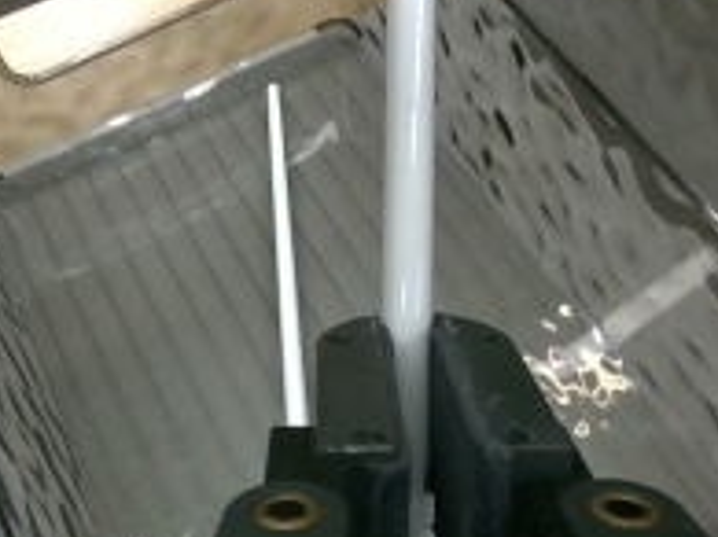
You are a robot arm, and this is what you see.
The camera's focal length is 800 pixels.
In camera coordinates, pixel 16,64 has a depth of 24.9 centimeters.
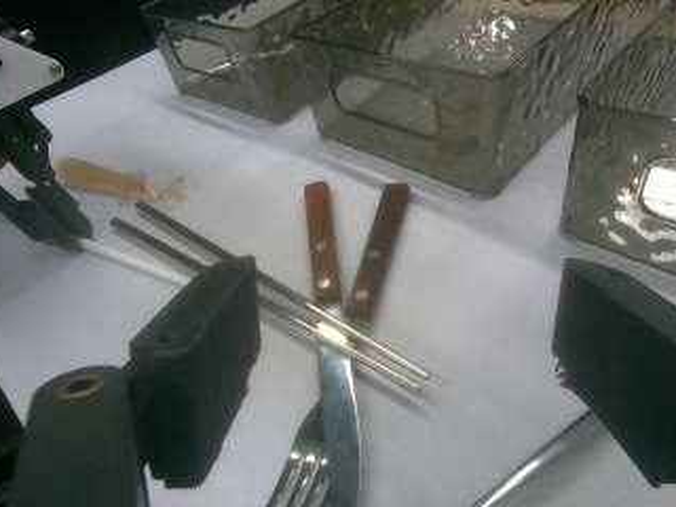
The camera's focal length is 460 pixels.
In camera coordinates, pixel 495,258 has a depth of 23.5 centimeters.
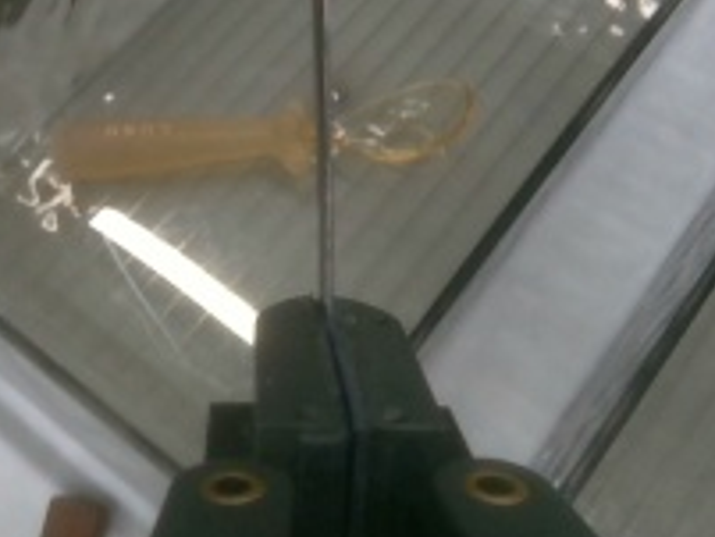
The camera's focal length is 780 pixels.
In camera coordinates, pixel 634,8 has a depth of 28.6 centimeters.
